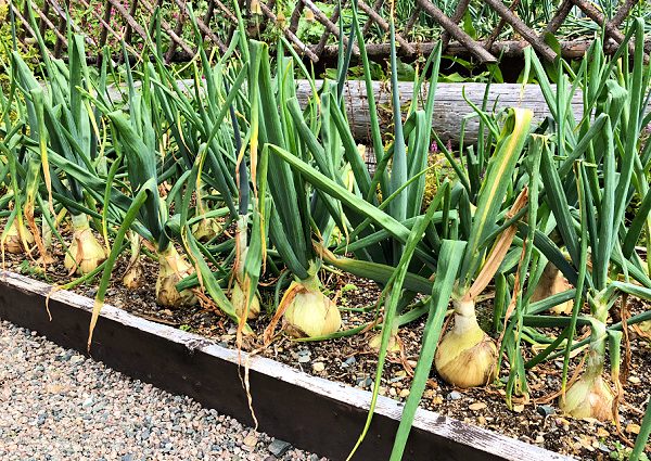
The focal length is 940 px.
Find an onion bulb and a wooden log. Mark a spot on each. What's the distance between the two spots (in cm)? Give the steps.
Onion bulb: pixel (466, 350), depth ≈ 135.5 cm
Wooden log: pixel (443, 102), depth ≈ 261.1 cm
Offset across the image ≈ 54.4 cm
Depth offset = 261.1 - 135.5 = 125.6 cm
Straight-line distance = √(offset across the image² + depth offset²) = √(54.4² + 125.6²) = 136.9 cm
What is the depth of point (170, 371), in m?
1.58
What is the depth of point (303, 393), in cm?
141.0
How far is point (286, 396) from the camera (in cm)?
143.2
